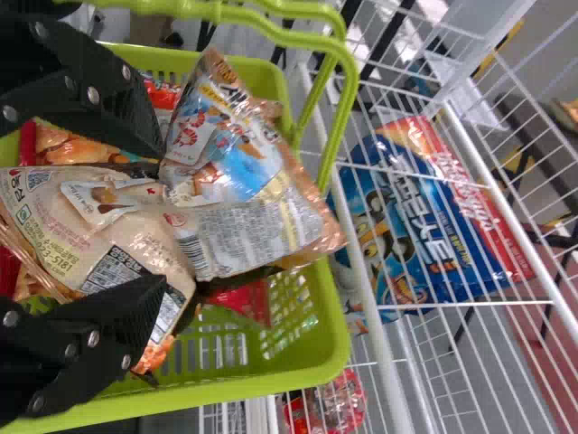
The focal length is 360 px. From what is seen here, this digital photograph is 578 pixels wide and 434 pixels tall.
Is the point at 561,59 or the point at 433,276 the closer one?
the point at 433,276

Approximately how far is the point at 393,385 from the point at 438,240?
23.6 cm

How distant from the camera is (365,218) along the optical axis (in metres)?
0.517

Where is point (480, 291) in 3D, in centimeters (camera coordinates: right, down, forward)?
(22.4, 9.2, 42.4)

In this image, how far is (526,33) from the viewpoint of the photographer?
173.9 cm

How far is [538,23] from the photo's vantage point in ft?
5.533

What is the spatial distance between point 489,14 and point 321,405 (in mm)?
2237

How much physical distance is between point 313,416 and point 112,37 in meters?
1.922

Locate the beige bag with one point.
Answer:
[109, 221]

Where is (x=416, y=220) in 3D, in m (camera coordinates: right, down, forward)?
(0.161, 0.007, 0.464)

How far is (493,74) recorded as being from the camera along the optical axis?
191.9 centimetres

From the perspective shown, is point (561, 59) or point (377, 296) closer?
point (377, 296)

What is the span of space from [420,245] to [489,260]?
81 millimetres

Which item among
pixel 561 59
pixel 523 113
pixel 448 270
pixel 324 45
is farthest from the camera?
pixel 561 59

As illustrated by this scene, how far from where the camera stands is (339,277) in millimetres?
535

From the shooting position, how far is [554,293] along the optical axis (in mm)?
396

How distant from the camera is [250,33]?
230.5 cm

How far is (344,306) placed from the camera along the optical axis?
20.73 inches
